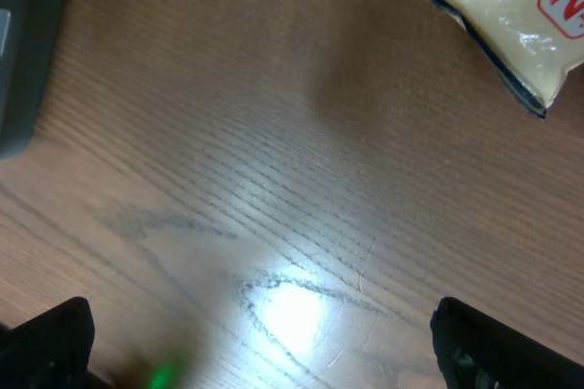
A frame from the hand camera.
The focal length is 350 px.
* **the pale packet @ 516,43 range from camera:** 5 in
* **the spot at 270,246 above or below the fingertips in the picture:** above
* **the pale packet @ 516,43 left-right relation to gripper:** right
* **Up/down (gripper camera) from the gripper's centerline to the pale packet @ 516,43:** up
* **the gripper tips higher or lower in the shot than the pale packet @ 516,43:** lower
